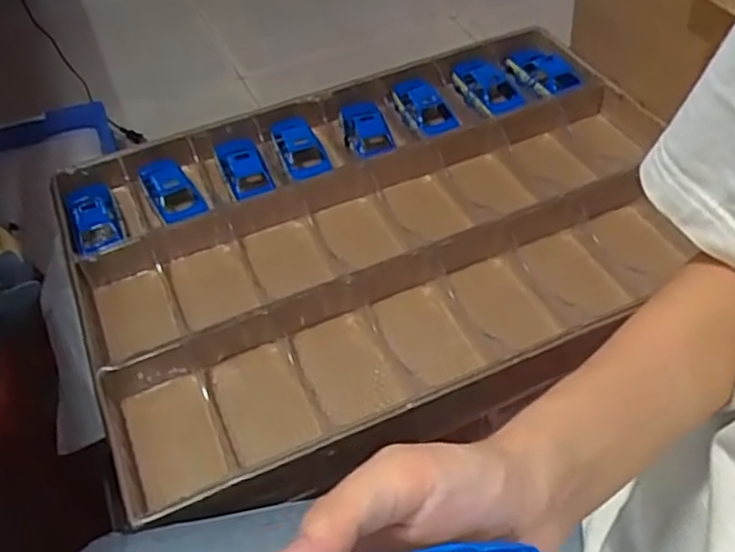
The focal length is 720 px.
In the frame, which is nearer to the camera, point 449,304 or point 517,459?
point 517,459

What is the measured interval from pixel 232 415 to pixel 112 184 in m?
0.35

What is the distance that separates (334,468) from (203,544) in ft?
0.42

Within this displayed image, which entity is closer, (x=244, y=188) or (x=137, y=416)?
(x=137, y=416)

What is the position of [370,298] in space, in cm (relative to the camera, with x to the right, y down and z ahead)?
(0.3, 2.2, 70.9)

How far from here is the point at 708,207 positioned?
332mm

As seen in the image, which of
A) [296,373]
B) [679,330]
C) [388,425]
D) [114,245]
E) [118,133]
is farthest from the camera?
[118,133]

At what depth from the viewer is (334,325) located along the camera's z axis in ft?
2.28

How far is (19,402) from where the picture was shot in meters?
0.71

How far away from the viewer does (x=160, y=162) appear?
2.746 ft

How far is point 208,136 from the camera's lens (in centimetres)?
85.2

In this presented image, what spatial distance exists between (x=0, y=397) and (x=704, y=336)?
634mm

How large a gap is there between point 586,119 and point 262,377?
0.52 metres

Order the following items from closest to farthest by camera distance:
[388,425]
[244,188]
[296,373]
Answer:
[388,425] < [296,373] < [244,188]

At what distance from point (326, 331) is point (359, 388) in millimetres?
76

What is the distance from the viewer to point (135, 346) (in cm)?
67.1

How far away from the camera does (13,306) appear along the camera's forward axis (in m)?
0.68

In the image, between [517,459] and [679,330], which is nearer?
[517,459]

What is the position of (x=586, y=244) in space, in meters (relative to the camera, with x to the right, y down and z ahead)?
(0.225, -0.033, 0.741)

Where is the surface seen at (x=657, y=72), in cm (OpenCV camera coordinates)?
(32.9, -23.1, 82.1)

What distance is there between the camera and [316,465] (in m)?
0.56

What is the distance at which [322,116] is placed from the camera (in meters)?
0.90

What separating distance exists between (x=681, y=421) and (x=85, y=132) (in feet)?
4.53
